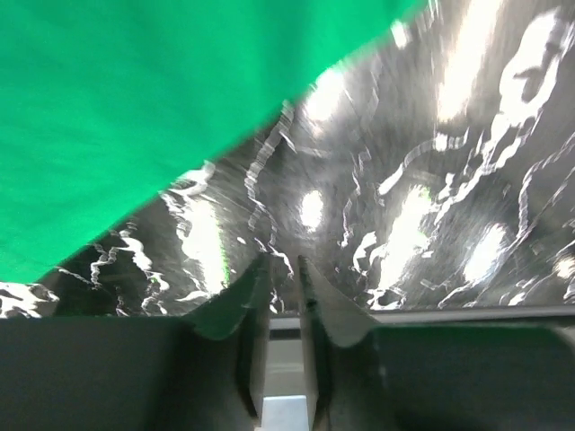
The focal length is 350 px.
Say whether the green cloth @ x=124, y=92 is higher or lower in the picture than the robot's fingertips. Higher
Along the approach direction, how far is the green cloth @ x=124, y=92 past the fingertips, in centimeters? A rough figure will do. 4 centimeters
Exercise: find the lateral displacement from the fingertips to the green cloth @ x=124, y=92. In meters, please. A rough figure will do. Left by 0.06 meters
